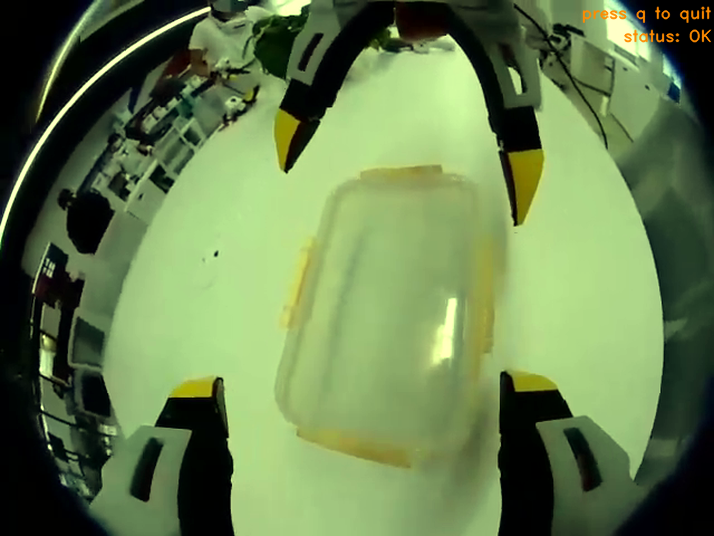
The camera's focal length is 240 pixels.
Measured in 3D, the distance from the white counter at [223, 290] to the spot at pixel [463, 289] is 27.5 cm.
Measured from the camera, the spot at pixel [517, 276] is 16.7 cm away.
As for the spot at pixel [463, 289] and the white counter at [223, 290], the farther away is the white counter at [223, 290].
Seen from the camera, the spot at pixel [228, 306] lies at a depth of 25.2 cm.
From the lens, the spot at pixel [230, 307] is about 25.0 cm away.
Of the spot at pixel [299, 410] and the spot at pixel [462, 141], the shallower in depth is the spot at pixel [299, 410].
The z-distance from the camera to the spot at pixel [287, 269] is 24.5 cm.
